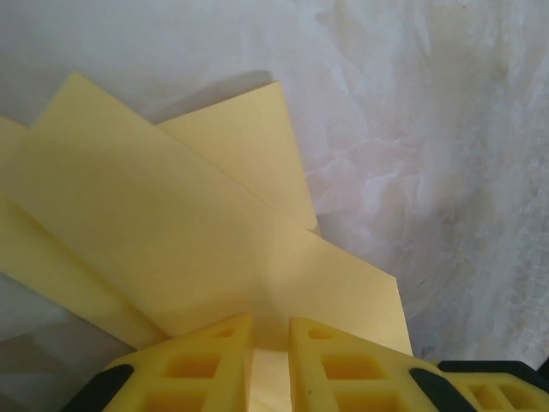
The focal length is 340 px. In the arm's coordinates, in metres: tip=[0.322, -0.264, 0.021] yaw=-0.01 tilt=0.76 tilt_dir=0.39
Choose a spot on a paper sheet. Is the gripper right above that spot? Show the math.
Paper sheet: at (198, 223)
Going straight down, the gripper lands at: (267, 329)
Gap right in the image ≈ -0.019 m
Gap up in the image ≈ 0.034 m
Image right, in the arm's axes = (cos(yaw), sin(yaw)) = (cos(-0.01), sin(-0.01)) = (1.000, -0.010)
Image up, in the arm's axes = (-sin(yaw), cos(yaw)) = (0.010, 1.000)
Move = gap right · image right + gap up · image up = -0.019 · (1.000, -0.010) + 0.034 · (0.010, 1.000) = (-0.019, 0.034) m
Target = tip + move = (0.322, -0.264) + (-0.019, 0.034) = (0.303, -0.230) m
Distance to move = √((-0.019)² + 0.034²) = 0.039 m
Lined up (within 0.02 m)? 0.039 ≥ 0.02, so no
